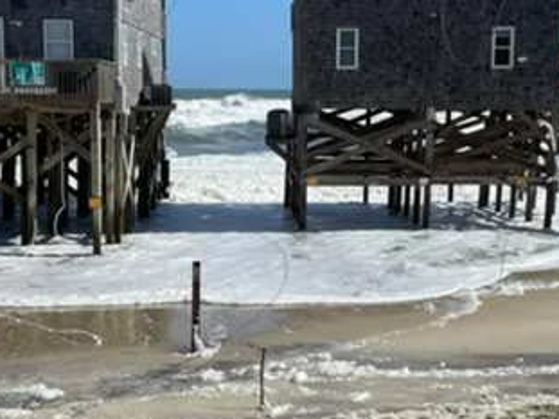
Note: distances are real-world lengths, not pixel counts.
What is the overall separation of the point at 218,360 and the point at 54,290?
20.3ft

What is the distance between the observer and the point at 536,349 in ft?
43.3

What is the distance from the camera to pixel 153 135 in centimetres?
2826

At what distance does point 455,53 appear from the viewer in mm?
24567

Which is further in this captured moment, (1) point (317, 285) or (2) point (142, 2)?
(2) point (142, 2)

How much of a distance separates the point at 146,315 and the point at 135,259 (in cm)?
560

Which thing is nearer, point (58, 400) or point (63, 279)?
point (58, 400)

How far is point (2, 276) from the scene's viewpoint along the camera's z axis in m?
19.2

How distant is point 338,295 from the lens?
691 inches

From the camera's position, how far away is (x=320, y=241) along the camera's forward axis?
79.4ft

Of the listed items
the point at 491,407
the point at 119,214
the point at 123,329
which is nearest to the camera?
the point at 491,407

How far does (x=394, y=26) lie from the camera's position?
24.3m

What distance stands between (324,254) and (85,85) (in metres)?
7.49

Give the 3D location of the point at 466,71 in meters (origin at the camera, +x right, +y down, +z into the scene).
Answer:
(5.47, -4.05, 24.73)

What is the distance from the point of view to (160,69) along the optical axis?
33036 millimetres

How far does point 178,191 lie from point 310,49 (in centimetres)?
1276

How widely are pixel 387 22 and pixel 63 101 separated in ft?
30.8

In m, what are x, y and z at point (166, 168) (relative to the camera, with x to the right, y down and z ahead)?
(-4.57, -1.68, 34.48)

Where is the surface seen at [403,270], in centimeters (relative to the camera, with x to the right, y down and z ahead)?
(293, 144, 2021)

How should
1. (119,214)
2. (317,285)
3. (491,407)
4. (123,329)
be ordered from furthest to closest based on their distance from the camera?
(119,214), (317,285), (123,329), (491,407)

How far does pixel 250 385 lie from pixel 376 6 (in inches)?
612

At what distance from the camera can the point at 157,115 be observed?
29345 mm
